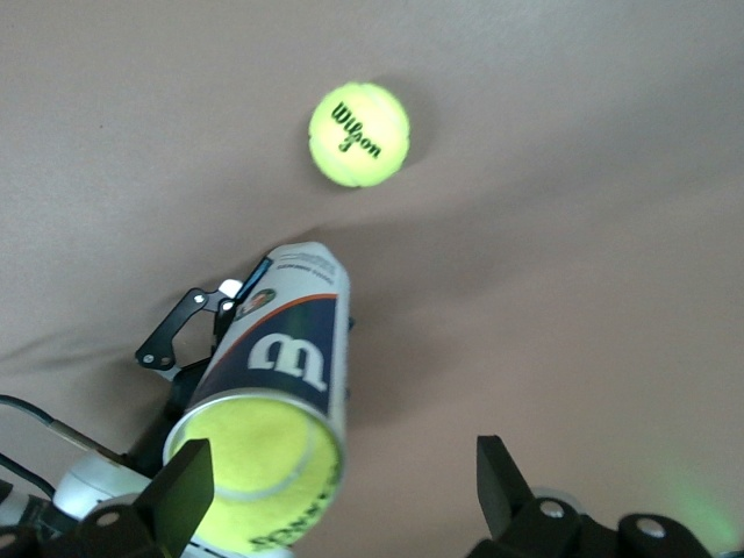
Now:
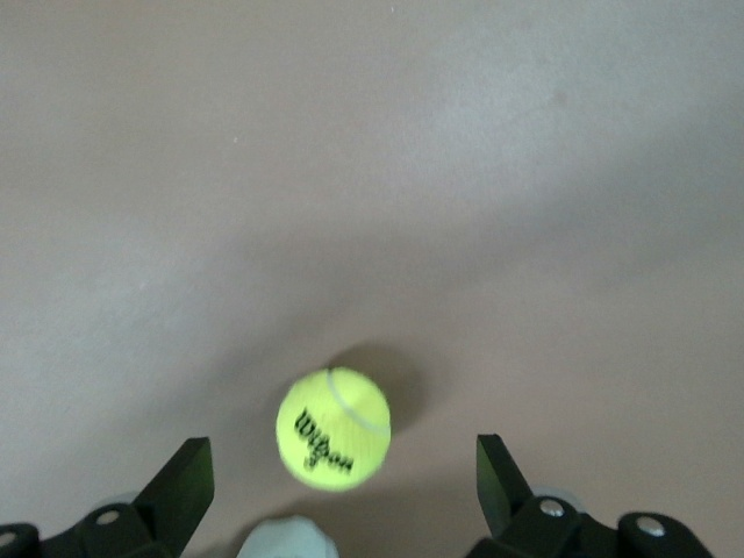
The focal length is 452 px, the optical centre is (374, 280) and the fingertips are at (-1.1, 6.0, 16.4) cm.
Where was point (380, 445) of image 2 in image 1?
[401, 147]
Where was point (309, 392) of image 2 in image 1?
[344, 91]
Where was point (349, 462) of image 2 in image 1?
[376, 150]
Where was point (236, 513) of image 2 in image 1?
[256, 235]
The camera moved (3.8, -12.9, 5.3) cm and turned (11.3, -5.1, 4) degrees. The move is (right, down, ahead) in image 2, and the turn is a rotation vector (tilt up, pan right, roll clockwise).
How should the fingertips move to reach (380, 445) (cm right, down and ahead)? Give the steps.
Match in image 1: (401, 147)
Lens distortion: small
With the camera's turn undone = (401, 147) rotated by (-11.3, 5.1, -4) degrees = (434, 236)
Disparity in y = 236 - 445 = -209 px
Pixels from centre = 236 - 280 = -44 px
Depth = (focal length * move down - pixels from centre * move ahead) / disparity = (452 * (-12.9) - (-44) * 5.3) / (-209) = (-5830.8 - (-233.2)) / (-209) = -5597.6 / (-209) = 26.8 cm
Right of the camera = (x - centre x) * depth / focal length = (380 - 374) * 26.8 / 452 = 0.4 cm
Down from the camera = (y - centre y) * depth / focal length = (445 - 280) * 26.8 / 452 = 9.8 cm
Offset = (right, down, depth) - fingertips = (0.4, 9.8, 26.8) - (-1.1, 6.0, 16.4) = (1.5, 3.8, 10.4) cm
If I closed now, would that point be between the fingertips? no
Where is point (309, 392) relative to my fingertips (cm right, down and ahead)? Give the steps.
Match in image 1: (344, 91)
Lens distortion: small
With the camera's turn undone = (344, 91) rotated by (-11.3, 5.1, -4) degrees = (376, 190)
Disparity in y = 190 - 392 = -202 px
Pixels from centre = 190 - 280 = -90 px
Depth = (focal length * move down - pixels from centre * move ahead) / disparity = (452 * (-12.9) - (-90) * 5.3) / (-202) = (-5830.8 - (-477)) / (-202) = -5353.8 / (-202) = 26.5 cm
Right of the camera = (x - centre x) * depth / focal length = (309 - 374) * 26.5 / 452 = -3.8 cm
Down from the camera = (y - centre y) * depth / focal length = (392 - 280) * 26.5 / 452 = 6.6 cm
Offset = (right, down, depth) - fingertips = (-3.8, 6.6, 26.5) - (-1.1, 6.0, 16.4) = (-2.7, 0.6, 10.1) cm
If I closed now, would that point be between the fingertips? no
